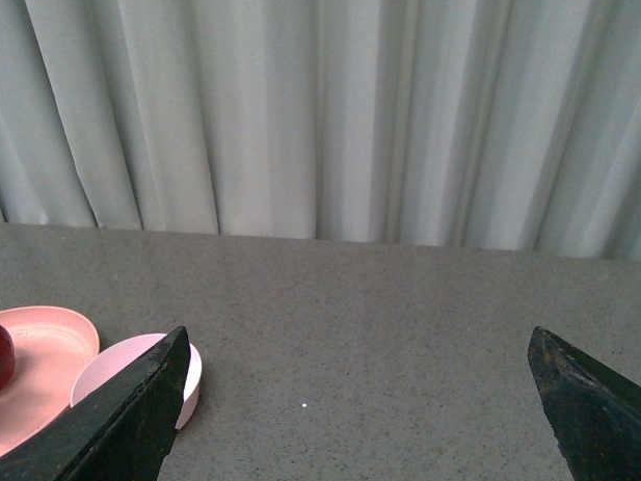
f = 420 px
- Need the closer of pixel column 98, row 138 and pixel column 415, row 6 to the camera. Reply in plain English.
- pixel column 415, row 6
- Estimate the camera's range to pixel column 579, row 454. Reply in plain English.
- Roughly 83mm.
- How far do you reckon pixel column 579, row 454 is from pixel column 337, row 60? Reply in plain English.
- 602mm
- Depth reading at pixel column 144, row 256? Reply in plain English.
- Around 681mm.
